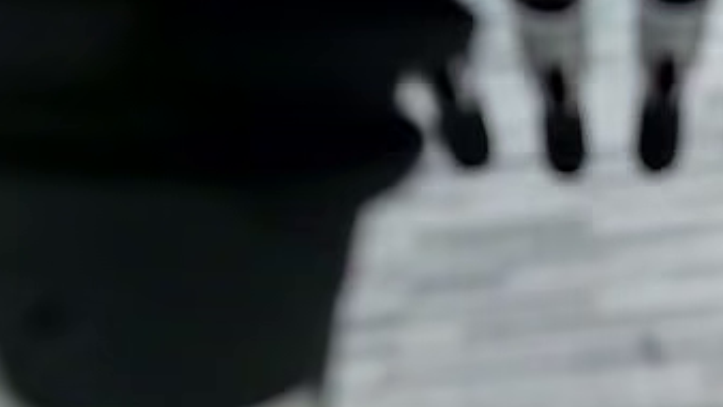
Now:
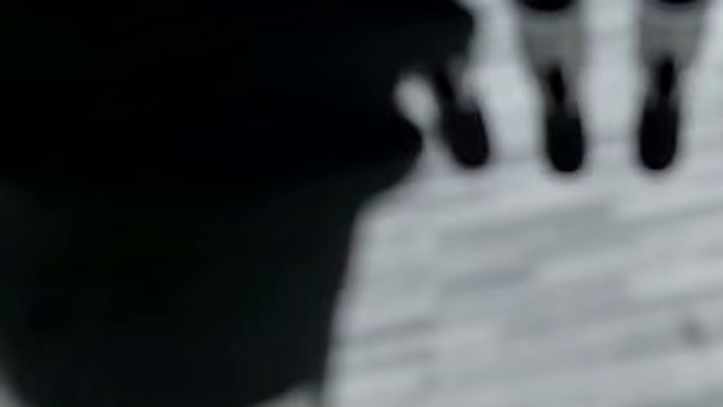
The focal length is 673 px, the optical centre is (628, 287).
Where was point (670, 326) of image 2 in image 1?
[631, 342]
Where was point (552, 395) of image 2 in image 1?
[511, 399]
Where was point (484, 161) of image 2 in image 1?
on the gripper
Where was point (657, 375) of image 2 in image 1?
[614, 389]
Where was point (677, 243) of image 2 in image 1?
[647, 262]
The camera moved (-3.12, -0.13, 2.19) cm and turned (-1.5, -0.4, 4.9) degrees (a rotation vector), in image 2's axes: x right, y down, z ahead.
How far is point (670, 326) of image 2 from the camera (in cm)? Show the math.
Same point in image 1: (631, 342)
Lens distortion: small
Corrected for the turn = (631, 342) rotated by (1.5, 0.4, -4.9) degrees = (640, 324)
Parallax in x = 640 - 670 = -30 px
Pixels from centre = 640 - 628 = 12 px
Depth = (focal length × move right - pixels from centre × move ahead) / parallax = (673 × (-3.12) - 12 × 2.19) / (-30) = (-2099.76 - 26.28) / (-30) = -2126.04 / (-30) = 70.9 cm
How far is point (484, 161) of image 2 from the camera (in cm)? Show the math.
Same point in image 1: it moves with the camera, so can't triangulate
Depth by eye ≈ 19.1 cm
